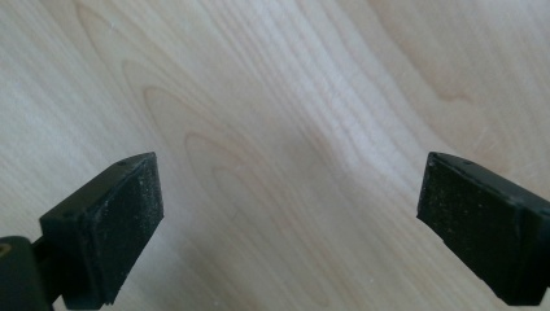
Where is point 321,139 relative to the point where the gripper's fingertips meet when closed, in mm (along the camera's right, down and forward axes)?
(16, -15, 36)

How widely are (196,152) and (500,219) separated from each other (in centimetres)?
12.3

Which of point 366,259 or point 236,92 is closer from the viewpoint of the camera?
point 236,92

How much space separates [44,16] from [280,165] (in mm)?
130

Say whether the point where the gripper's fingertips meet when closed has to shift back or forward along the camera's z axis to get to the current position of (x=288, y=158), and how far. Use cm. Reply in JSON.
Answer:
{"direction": "forward", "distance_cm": 3.6}

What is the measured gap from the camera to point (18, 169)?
13.9cm

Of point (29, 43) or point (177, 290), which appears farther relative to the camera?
point (177, 290)

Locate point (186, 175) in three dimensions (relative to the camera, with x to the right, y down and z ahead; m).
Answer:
(-0.046, 0.011, 0.146)

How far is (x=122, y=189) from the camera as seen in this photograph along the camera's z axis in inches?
2.80

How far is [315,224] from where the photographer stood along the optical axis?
156 mm

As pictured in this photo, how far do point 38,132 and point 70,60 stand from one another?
3.9cm

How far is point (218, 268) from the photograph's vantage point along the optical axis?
0.156 m

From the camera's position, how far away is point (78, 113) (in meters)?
0.136

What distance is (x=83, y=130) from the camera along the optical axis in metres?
0.138

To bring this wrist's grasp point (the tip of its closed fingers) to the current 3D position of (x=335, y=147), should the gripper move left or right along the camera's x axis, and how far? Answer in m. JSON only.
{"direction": "right", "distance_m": 0.023}

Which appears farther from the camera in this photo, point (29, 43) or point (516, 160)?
point (516, 160)

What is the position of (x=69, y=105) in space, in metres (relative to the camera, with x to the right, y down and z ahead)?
(-0.099, -0.024, 0.135)

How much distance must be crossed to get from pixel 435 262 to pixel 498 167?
65 mm

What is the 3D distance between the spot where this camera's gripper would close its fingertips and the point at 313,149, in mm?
39

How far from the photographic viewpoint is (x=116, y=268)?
6.8cm

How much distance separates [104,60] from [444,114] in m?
0.174

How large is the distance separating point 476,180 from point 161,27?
5.46 inches

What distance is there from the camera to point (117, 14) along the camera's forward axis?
130 millimetres

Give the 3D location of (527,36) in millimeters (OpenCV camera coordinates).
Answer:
(132, -62, 146)

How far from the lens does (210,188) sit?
148 mm
